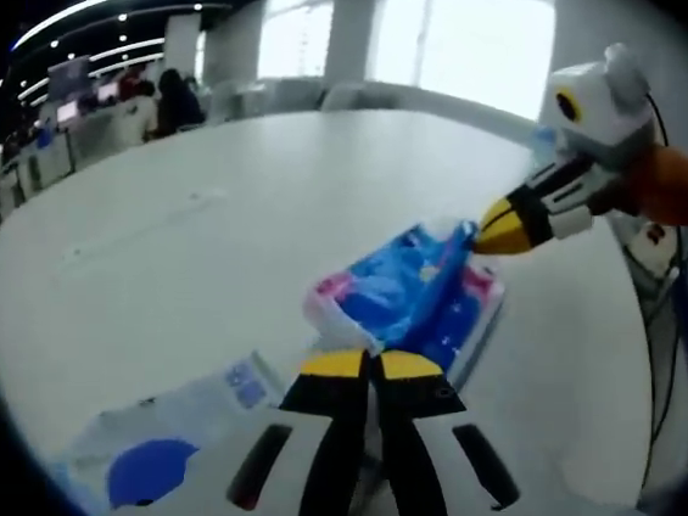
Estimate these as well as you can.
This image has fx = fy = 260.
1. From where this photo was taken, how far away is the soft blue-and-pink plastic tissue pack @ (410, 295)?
Looks like 5.7in.
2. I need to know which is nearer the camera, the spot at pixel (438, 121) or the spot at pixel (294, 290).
The spot at pixel (294, 290) is closer to the camera.
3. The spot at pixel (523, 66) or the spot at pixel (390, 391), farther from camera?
The spot at pixel (523, 66) is farther.
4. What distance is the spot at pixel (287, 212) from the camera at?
Depth: 11.9in.
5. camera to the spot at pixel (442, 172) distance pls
It's roughly 18.9in from the lens.
